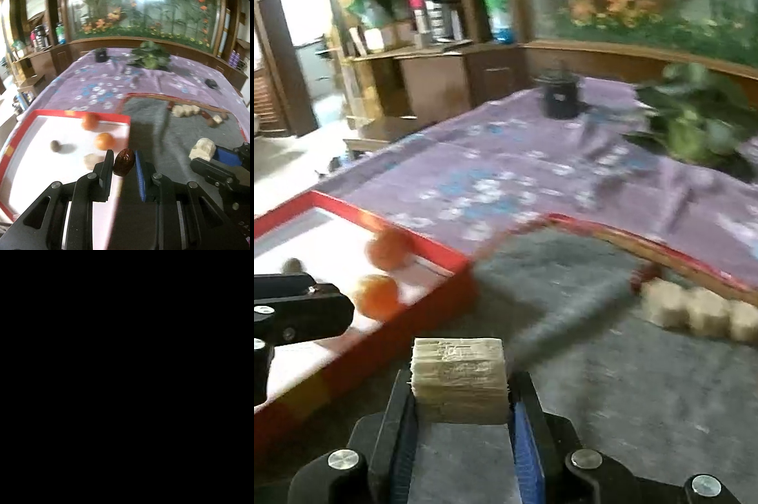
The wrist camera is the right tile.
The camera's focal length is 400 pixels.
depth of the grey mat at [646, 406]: 7.6 in
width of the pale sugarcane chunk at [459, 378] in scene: 1.1 in
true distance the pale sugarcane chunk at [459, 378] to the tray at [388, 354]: 5.4 in
